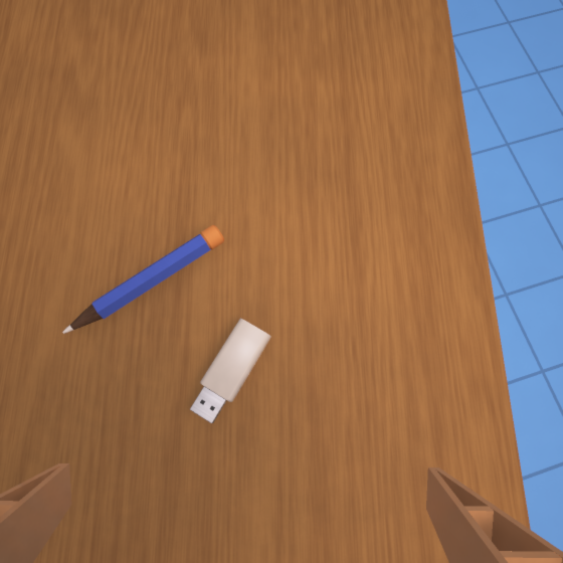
Question: side-to-side offset of the USB stick from fingertips
Answer: Measured left/right from the fingertips, the USB stick sits 15 mm to the left.

Question: Figure out the distance from the fingertips to the pencil.
Answer: Measured from the fingertips, the pencil is 119 mm away.

Question: Do you need to move left to be aligned with pixel (x=353, y=474)? Return a boolean.
Answer: False

Question: Exercise: find the lateral displacement from the fingertips to pixel (x=39, y=433).
Answer: To be in line with pixel (x=39, y=433), the fingertips should slide 101 mm to the left.

Question: How far ahead, along the approach direction, is the USB stick from the gripper fingers?
Answer: The approach-axis offset between the TCP and the USB stick is 80 mm.

Question: remaining gripper advance to pixel (x=39, y=433)?
Answer: For the fingertips to be even with pixel (x=39, y=433), the arm must advance 74 mm.

Question: Robot, how far forward along the tool axis is pixel (x=444, y=440) from your fingertips?
Answer: Counting only the direction the gripper points, pixel (x=444, y=440) is ahead of the jaw tips by 77 mm.

Question: Compute the distance along the gripper's forward axis from the finger tips to pixel (x=353, y=474).
Answer: Only counting the approach direction, pixel (x=353, y=474) is forward of the fingertip plane by 70 mm.

